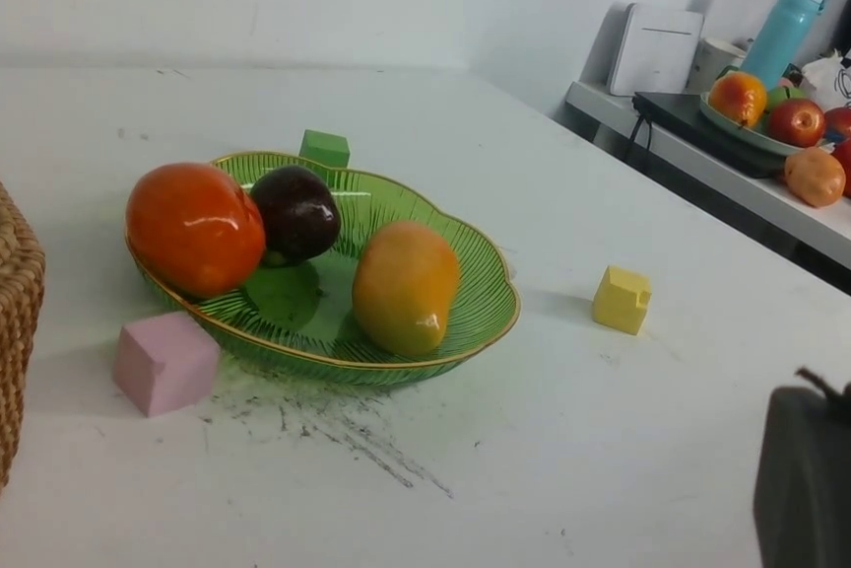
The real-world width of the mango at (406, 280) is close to 58 mm.
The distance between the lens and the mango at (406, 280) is 509 mm.
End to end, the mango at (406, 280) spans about 82 mm.
